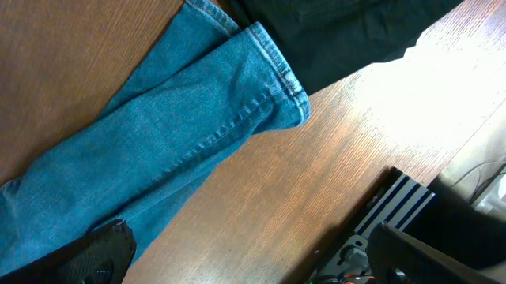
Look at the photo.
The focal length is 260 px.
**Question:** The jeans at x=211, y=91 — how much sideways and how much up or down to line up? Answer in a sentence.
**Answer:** The horizontal and vertical correction to target the jeans at x=211, y=91 is 0.046 m to the left and 0.001 m up.

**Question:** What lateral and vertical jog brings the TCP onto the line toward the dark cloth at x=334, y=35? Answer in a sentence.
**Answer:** Relative to where the gripper currently aims, the dark cloth at x=334, y=35 lies 0.086 m to the right and 0.061 m up.

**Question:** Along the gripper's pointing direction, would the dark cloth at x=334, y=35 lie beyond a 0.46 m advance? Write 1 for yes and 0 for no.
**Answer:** 0

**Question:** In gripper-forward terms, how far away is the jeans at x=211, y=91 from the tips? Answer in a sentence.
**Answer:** The axial distance from the jaws to the jeans at x=211, y=91 is 0.217 m.

